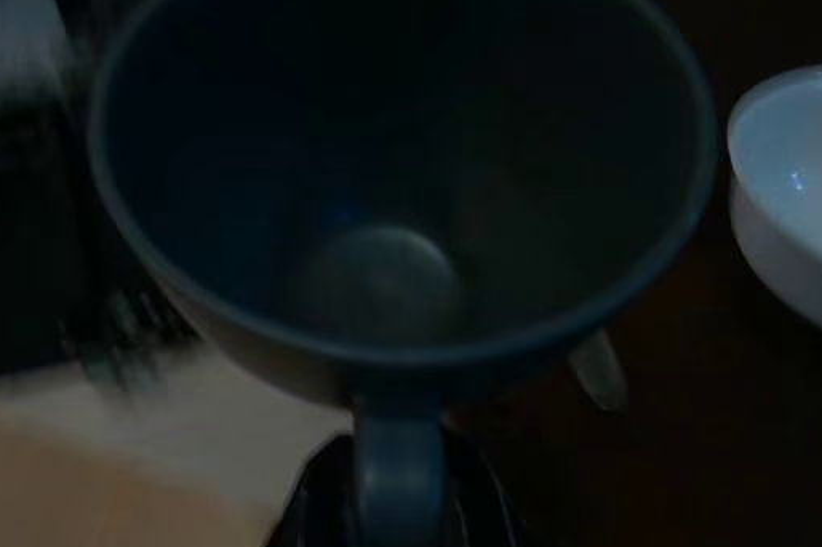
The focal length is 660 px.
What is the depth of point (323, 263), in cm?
15.5
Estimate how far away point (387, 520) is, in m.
0.08
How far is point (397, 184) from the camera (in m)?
0.15
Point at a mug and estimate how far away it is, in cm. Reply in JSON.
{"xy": [403, 173], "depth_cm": 15.1}
